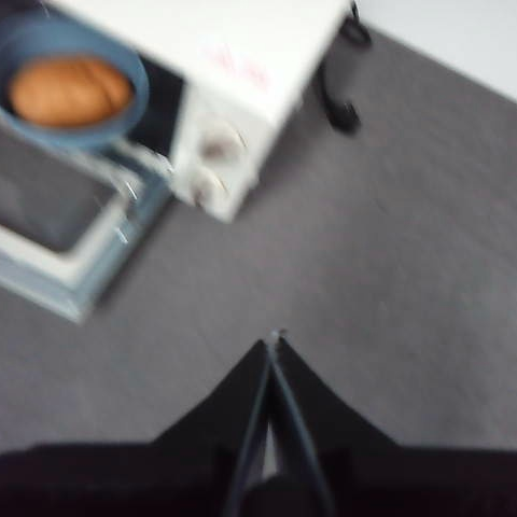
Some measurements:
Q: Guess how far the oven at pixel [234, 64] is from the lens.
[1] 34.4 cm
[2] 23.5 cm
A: 1
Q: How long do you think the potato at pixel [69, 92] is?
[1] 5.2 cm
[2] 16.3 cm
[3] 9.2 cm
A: 3
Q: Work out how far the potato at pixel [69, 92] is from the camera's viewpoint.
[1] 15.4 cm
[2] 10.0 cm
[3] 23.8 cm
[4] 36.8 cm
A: 4
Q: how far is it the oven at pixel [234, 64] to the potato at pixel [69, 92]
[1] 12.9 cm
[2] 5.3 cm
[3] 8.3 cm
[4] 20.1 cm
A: 1
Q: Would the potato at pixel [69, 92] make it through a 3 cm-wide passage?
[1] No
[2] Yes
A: 1
